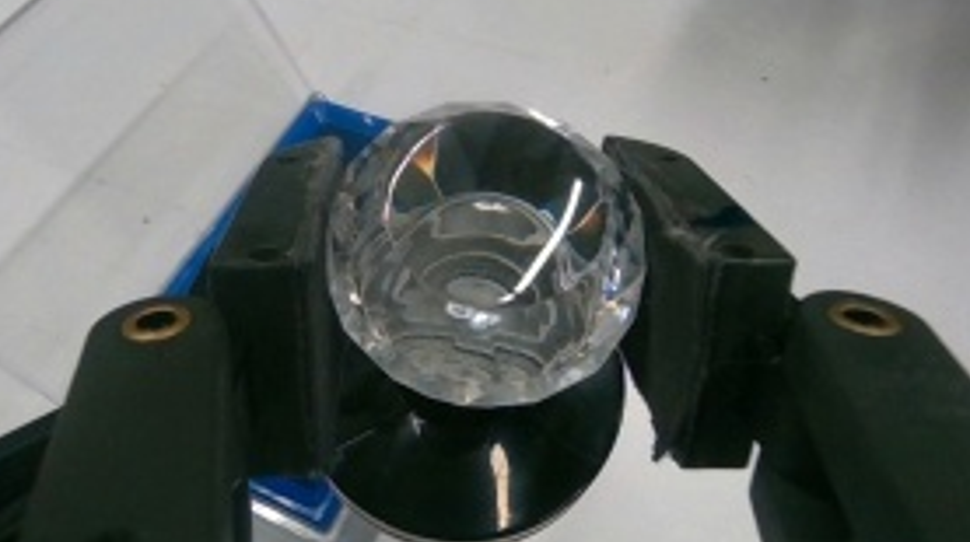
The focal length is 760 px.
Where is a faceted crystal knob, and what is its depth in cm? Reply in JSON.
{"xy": [439, 323], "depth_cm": 9.1}
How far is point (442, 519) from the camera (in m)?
0.103
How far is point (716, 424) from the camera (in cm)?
8.4
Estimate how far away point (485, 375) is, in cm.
9.0
